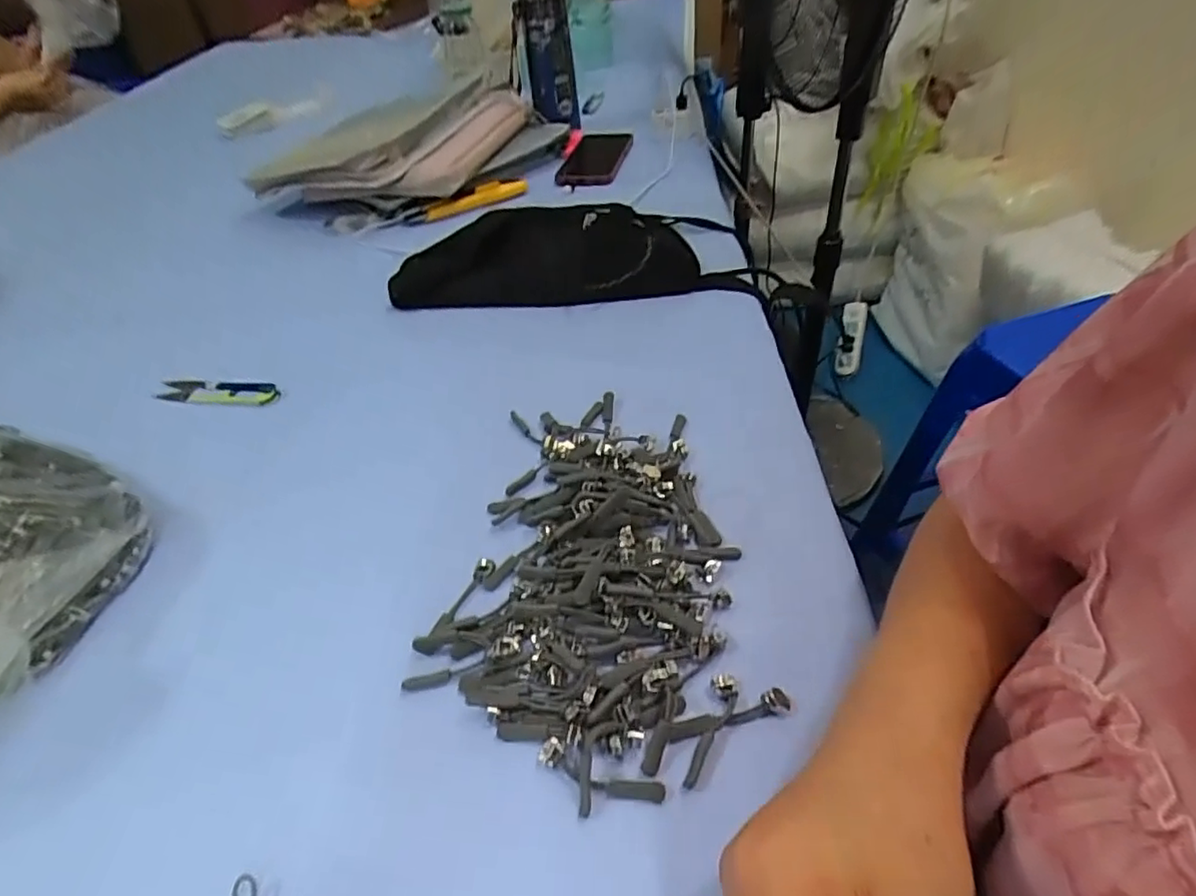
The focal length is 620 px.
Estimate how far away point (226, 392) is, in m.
0.527
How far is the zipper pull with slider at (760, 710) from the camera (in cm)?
29.5
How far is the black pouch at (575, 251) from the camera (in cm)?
60.8
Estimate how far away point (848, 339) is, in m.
1.579
